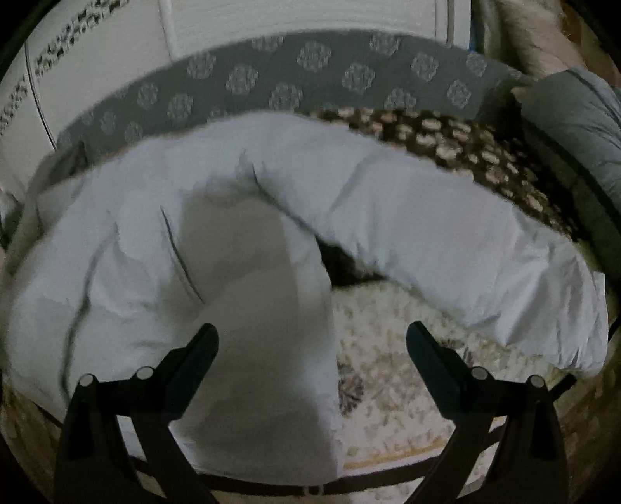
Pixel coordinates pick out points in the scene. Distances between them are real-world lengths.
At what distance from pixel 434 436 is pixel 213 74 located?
755 mm

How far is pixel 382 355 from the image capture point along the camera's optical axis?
7.34 inches

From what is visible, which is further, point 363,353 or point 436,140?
point 436,140

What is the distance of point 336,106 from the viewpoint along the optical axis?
1.623 feet

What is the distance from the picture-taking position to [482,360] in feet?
0.541

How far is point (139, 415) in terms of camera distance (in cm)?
4.4

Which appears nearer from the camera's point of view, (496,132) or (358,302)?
(358,302)

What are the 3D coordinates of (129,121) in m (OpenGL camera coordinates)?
(-0.538, 0.397, -0.470)

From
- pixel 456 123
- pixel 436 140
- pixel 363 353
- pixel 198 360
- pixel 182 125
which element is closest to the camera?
pixel 198 360

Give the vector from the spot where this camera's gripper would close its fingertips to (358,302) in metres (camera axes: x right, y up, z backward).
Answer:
(0.041, -0.006, -0.086)

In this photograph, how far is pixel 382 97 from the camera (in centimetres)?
47.3

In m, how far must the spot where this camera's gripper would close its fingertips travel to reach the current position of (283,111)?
0.544

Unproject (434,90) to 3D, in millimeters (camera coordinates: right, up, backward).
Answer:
(309, 416, -442)

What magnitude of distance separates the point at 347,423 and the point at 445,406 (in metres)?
0.127

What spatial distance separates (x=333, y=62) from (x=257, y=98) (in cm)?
20.3

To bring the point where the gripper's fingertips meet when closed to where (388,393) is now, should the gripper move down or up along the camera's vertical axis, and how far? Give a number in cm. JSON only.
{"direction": "down", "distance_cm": 7.7}

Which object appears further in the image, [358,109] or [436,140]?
[358,109]

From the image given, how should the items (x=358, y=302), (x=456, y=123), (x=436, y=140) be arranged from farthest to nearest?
1. (x=456, y=123)
2. (x=436, y=140)
3. (x=358, y=302)

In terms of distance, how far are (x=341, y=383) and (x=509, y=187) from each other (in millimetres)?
411

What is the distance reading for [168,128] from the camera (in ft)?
1.655

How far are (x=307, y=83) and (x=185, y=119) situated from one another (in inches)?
12.95

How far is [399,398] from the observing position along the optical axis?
0.535 feet

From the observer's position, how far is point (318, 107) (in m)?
0.499

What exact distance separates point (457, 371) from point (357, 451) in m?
0.138

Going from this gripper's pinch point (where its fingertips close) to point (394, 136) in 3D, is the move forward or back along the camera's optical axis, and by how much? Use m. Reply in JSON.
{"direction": "forward", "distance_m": 0.274}

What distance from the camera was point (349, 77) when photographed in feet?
1.482

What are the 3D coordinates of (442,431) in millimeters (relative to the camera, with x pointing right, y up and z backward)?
(108, -146, -137)
